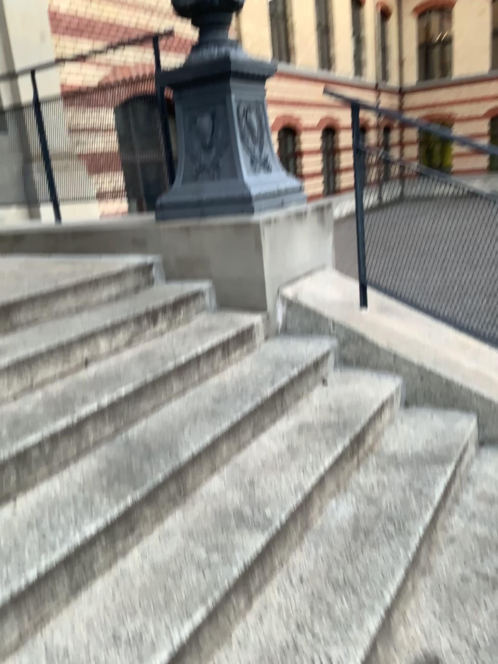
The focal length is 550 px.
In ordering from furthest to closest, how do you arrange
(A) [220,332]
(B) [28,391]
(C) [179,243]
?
(C) [179,243] → (A) [220,332] → (B) [28,391]

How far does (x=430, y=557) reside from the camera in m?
1.79

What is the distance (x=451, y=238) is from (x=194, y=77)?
1.51 metres

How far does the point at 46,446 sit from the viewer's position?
1.67m

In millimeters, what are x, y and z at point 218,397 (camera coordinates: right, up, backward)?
(-114, -274, -2107)

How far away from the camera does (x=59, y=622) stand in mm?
1290

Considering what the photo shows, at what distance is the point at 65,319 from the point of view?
2.31 m

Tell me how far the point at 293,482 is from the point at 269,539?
21 cm

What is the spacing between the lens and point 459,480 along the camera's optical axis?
2213mm

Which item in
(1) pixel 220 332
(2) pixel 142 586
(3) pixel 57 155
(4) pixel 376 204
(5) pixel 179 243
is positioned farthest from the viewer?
(3) pixel 57 155

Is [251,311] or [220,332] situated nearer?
[220,332]

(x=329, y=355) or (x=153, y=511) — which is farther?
(x=329, y=355)

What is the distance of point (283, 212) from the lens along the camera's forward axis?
9.20 ft

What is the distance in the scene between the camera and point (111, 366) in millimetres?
2094

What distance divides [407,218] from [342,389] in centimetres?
88

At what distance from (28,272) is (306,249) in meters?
1.43

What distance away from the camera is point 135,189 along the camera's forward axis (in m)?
3.47

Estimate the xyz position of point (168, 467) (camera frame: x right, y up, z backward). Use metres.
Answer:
(-0.24, -0.44, -1.70)

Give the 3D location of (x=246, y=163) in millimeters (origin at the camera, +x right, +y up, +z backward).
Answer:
(-8, 849, -2916)

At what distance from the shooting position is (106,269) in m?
2.69

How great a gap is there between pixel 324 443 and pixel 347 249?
4.93ft

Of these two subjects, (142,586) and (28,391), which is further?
(28,391)

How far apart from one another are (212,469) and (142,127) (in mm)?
2311
